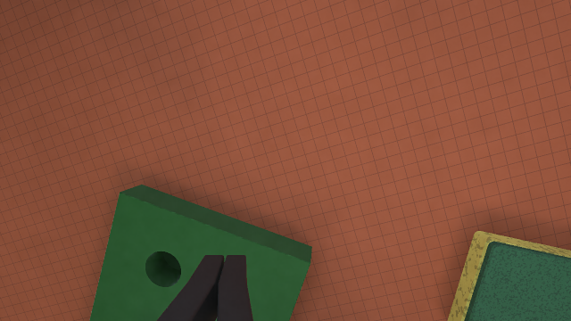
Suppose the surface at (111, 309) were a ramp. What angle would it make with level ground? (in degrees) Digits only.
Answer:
0
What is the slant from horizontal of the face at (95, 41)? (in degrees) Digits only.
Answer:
0
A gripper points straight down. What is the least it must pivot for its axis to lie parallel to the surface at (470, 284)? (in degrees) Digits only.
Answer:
2
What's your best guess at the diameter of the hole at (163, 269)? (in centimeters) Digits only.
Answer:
3
